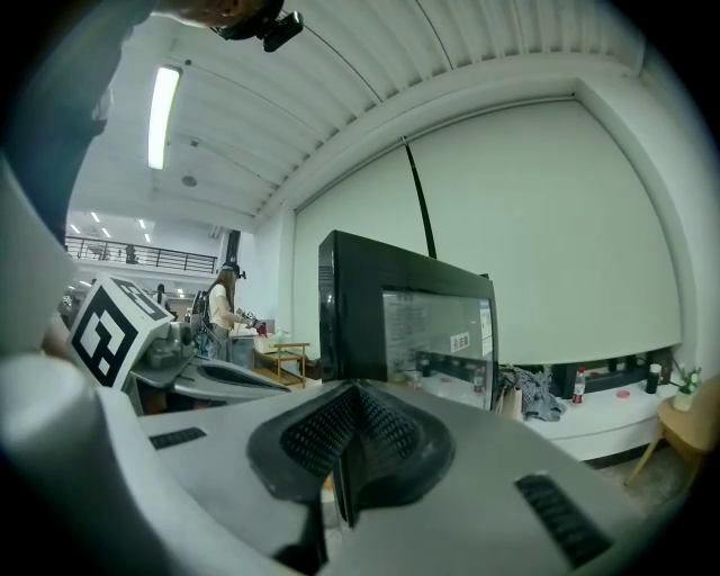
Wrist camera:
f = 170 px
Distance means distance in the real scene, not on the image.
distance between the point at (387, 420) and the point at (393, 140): 1.924 m
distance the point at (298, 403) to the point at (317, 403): 0.010 m
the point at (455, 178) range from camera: 1.015 m
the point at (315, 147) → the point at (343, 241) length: 2.226 m
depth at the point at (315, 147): 1.581 m
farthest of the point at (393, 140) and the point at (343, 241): the point at (393, 140)
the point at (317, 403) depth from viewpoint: 0.077 m
